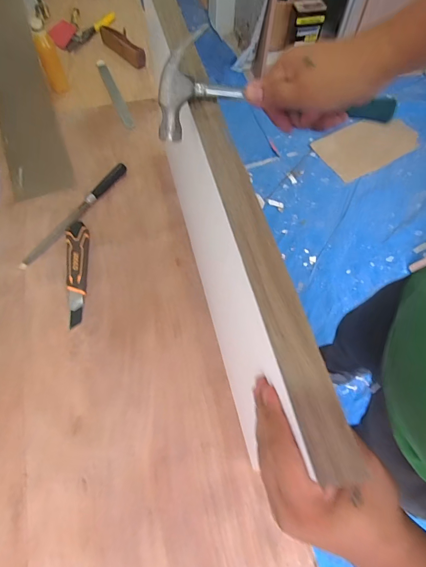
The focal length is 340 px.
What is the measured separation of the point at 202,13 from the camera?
2329mm

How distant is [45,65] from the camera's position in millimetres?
915

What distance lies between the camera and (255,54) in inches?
69.39

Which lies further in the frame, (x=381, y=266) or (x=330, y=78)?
(x=381, y=266)

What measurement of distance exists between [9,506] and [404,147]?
6.812 ft

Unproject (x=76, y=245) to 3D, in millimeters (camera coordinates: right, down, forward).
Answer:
(-279, -79, 703)

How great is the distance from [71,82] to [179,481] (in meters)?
1.064

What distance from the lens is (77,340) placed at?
0.636 meters

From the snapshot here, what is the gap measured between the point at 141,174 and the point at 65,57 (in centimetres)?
56.8

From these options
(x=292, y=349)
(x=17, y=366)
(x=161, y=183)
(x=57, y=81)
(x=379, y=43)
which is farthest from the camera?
(x=57, y=81)

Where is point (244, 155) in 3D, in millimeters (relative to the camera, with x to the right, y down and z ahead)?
(149, -614, 1645)

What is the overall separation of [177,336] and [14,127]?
69.6 cm

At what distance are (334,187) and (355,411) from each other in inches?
38.62

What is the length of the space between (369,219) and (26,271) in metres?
1.380

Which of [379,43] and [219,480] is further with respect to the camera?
[219,480]

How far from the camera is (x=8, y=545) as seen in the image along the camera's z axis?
0.489 m

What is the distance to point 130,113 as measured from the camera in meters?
0.924

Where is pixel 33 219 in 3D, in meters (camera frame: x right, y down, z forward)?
(-0.389, -0.138, 0.745)

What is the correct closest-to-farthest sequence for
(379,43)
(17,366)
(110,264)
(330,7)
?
(379,43)
(17,366)
(110,264)
(330,7)

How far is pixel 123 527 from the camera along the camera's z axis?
50.3 centimetres

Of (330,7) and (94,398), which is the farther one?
(330,7)

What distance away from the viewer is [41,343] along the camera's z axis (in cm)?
63.7

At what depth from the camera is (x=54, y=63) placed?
921 millimetres
